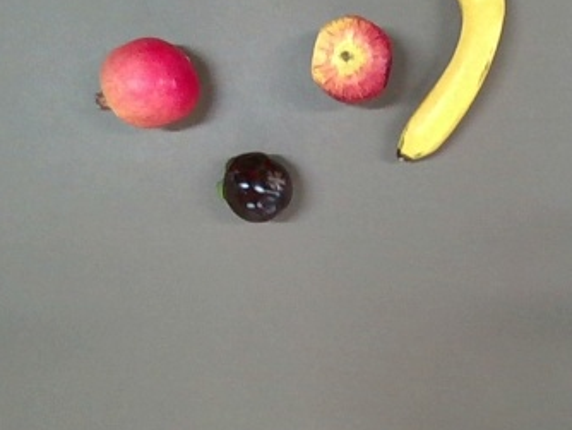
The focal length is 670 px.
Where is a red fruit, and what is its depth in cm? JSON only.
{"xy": [149, 81], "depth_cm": 54.2}
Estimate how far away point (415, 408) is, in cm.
62.9
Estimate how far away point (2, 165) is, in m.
0.620
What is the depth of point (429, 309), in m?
0.616
